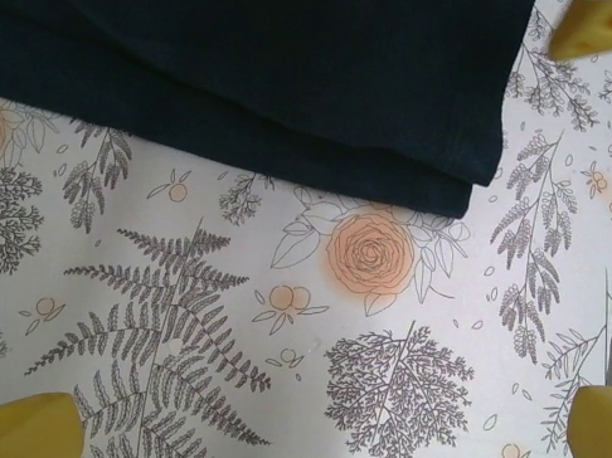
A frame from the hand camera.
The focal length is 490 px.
[INFO] pixel [591, 441] vs pixel [494, 152] farther: Pixel [494, 152].
[INFO] straight-line distance pixel [344, 409] to pixel [591, 441]: 12.5 cm.
[INFO] camera depth of pixel [430, 165]: 21.3 cm.
[INFO] lens-to-pixel [106, 340] distance: 20.4 cm.
[INFO] pixel [344, 409] depth: 20.0 cm.
[INFO] pixel [357, 303] camera distance: 21.1 cm.
[INFO] range to pixel [387, 359]: 20.6 cm.
